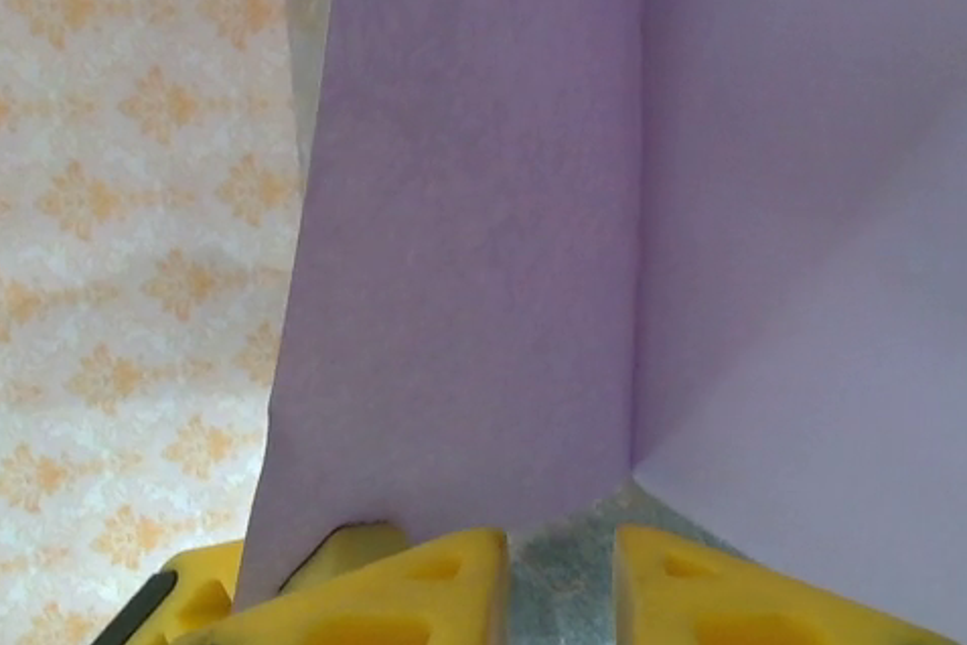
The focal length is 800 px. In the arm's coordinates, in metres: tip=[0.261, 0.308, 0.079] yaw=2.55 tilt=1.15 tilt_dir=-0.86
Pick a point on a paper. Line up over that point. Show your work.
Paper: pixel (838, 74)
Spot straight below the gripper: (936, 461)
Offset right in the image ≈ -0.024 m
Offset up in the image ≈ 0.057 m
Image right, in the arm's axes = (cos(yaw), sin(yaw)) = (cos(2.55), sin(2.55)) = (-0.830, 0.558)
Image up, in the arm's axes = (-sin(yaw), cos(yaw)) = (-0.558, -0.830)
Move = offset right × image right + offset up × image up = -0.024 × (-0.830, 0.558) + 0.057 × (-0.558, -0.830) = (-0.012, -0.061) m
Goal = tip + move = (0.261, 0.308) + (-0.012, -0.061) = (0.249, 0.247) m
Distance to move = √((-0.012)² + (-0.061)²) = 0.062 m
Lined up already (within 0.02 m)? 0.062 ≥ 0.02, so no
